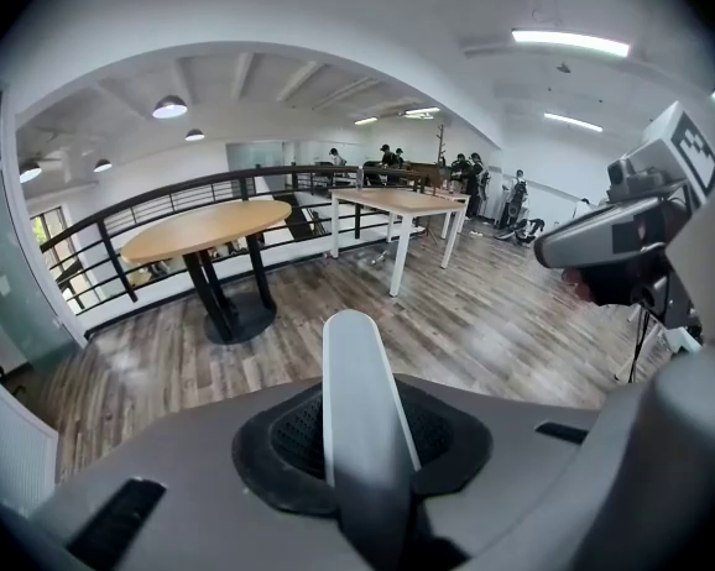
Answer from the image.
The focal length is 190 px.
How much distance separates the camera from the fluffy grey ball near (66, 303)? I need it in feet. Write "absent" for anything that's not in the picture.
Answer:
absent
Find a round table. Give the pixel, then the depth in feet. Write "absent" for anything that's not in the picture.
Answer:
(208, 230), 2.2 feet
